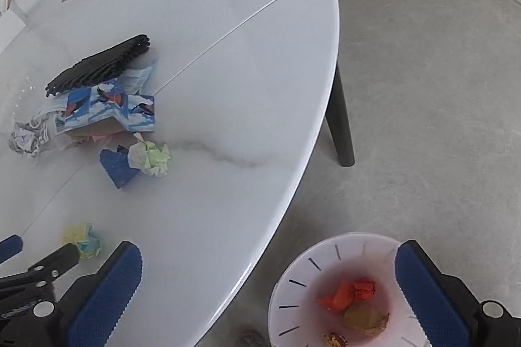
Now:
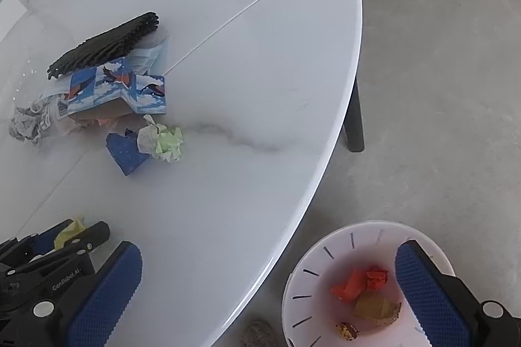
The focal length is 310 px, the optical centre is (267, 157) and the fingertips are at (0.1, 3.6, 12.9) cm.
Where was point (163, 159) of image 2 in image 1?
[151, 174]
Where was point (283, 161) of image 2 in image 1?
[261, 176]
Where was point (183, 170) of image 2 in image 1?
[170, 183]
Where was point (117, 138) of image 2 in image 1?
[110, 154]
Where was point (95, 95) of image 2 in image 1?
[90, 114]
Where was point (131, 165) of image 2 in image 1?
[122, 179]
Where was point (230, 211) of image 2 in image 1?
[211, 222]
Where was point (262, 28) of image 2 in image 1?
[244, 50]
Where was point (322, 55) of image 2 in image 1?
[298, 77]
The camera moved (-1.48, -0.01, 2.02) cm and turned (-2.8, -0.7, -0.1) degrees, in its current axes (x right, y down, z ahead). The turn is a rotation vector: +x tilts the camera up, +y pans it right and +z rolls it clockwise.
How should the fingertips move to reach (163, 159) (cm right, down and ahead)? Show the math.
Same point in image 1: (151, 174)
Lens distortion: small
With the camera's turn undone = (151, 174) rotated by (2.8, 0.7, 0.1) degrees = (155, 159)
Disparity in x = 155 - 163 = -8 px, too small to triangulate
Depth by eye ≈ 26.0 cm
Right of the camera ≈ -9.1 cm
Down from the camera ≈ 0.2 cm
Offset = (right, down, depth) - fingertips = (-9.1, 0.2, 26.0) - (0.1, 3.6, 12.9) = (-9.2, -3.4, 13.1) cm
If I closed now, would that point be between the fingertips? no
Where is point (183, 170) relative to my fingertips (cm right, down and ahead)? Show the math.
Same point in image 1: (170, 183)
Lens distortion: small
With the camera's turn undone = (170, 183) rotated by (2.8, 0.7, 0.1) degrees = (174, 168)
Disparity in x = 174 - 183 = -9 px, too small to triangulate
Depth by eye ≈ 25.9 cm
Right of the camera ≈ -7.2 cm
Down from the camera ≈ 1.1 cm
Offset = (right, down, depth) - fingertips = (-7.2, 1.1, 25.9) - (0.1, 3.6, 12.9) = (-7.3, -2.5, 13.0) cm
If I closed now, would that point be between the fingertips? no
